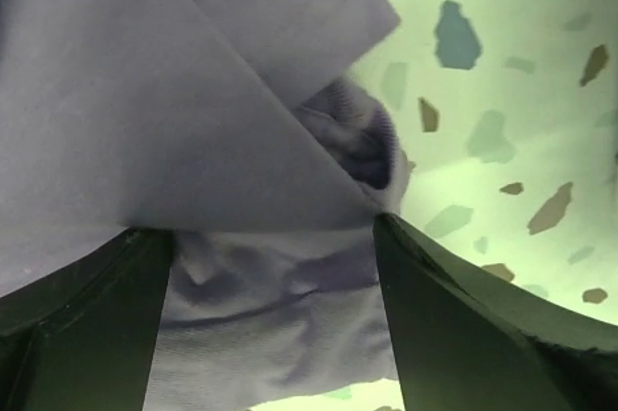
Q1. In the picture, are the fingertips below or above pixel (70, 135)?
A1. Below.

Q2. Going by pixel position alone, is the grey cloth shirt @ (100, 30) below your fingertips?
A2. No.

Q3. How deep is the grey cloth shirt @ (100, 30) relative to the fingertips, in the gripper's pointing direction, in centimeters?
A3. About 2.0 cm.

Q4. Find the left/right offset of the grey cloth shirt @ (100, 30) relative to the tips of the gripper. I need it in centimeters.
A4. Left: 3.9 cm.

